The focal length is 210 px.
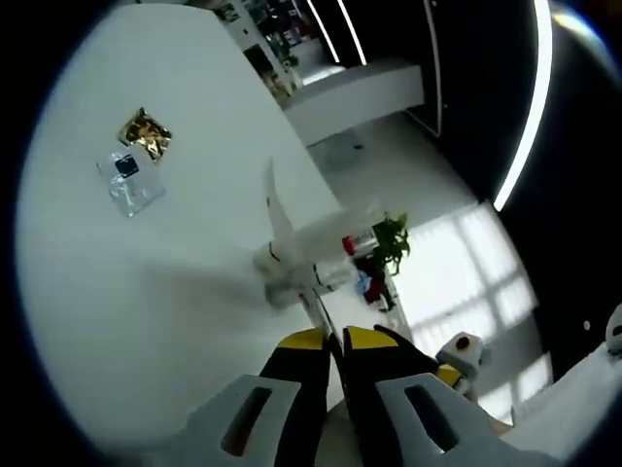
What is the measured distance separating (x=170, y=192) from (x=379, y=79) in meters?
2.89

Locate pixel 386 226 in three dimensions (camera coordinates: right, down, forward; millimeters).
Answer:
(297, -74, 1092)

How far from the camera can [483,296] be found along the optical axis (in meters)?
1.90

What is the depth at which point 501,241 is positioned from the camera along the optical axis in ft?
6.66

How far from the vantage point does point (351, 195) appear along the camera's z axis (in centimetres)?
290.7

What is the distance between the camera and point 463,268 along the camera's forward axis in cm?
211.9

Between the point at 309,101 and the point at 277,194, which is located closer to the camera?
the point at 277,194

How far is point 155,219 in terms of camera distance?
0.13 metres

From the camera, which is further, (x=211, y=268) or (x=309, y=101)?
(x=309, y=101)

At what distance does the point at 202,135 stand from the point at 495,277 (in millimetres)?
2849

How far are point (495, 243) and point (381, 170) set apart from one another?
6.386 feet

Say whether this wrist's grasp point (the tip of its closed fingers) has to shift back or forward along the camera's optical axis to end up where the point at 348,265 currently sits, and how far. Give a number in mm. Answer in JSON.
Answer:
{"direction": "forward", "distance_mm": 129}

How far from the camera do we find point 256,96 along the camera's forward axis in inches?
21.79

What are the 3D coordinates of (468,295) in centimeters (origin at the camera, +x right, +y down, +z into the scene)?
(161.8, 65.3, 197.6)

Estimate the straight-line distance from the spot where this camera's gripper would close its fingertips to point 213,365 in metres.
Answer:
0.12

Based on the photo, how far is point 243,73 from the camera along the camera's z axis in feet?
1.63

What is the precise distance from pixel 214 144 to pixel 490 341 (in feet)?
9.21

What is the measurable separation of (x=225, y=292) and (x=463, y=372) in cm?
33.3

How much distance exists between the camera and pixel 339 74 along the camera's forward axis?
2.24 m

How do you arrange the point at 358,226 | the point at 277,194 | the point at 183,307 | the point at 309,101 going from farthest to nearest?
the point at 309,101
the point at 277,194
the point at 358,226
the point at 183,307

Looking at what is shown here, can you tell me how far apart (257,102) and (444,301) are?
8.082ft

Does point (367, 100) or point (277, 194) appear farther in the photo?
point (367, 100)

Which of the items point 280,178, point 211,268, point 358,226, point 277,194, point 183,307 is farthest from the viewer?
point 280,178

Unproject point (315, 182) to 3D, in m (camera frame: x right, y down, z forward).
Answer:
(-0.080, -0.284, 0.992)

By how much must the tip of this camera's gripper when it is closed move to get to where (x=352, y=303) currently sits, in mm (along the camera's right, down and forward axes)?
(79, 184, 614)

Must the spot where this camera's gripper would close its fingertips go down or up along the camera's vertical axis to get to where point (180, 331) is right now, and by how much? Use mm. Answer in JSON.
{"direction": "down", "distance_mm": 24}

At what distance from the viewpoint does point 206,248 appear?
19.1 cm
